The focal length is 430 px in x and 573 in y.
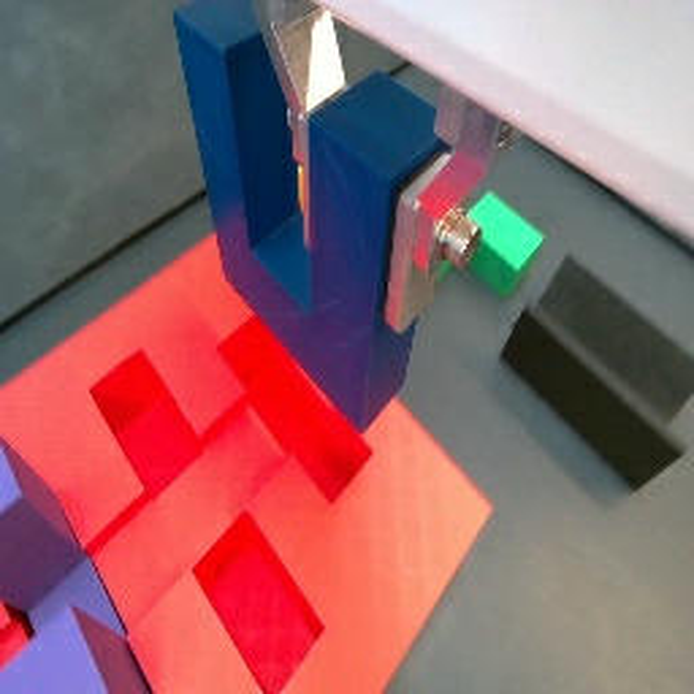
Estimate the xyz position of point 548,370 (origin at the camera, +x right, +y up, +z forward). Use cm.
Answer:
(15.6, -1.1, 31.3)

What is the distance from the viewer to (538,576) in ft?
0.887

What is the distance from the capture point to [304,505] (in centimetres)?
22.6

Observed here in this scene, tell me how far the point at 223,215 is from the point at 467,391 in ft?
0.706

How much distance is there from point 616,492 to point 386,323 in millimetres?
250

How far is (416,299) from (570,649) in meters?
0.219

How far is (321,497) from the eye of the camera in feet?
0.750

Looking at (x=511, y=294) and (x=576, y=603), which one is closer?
(x=576, y=603)

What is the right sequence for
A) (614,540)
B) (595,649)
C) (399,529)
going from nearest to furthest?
(399,529) < (595,649) < (614,540)

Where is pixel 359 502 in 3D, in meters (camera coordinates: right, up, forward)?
(0.011, -0.062, 0.228)

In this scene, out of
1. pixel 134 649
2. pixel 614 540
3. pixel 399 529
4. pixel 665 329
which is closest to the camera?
pixel 134 649

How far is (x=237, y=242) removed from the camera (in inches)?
7.75

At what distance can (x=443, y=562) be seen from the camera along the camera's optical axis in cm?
21.8

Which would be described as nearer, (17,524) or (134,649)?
(17,524)

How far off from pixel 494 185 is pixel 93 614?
0.437 m

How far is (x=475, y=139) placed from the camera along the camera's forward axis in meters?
0.096

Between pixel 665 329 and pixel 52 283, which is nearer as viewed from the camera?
pixel 52 283

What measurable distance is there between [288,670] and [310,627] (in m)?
0.020

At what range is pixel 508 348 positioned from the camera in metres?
0.334

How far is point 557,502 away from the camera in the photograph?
0.964 feet

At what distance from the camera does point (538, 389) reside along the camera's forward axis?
330 mm

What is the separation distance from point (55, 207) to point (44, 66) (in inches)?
3.09

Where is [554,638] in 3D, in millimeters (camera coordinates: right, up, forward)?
(131, -131, 255)
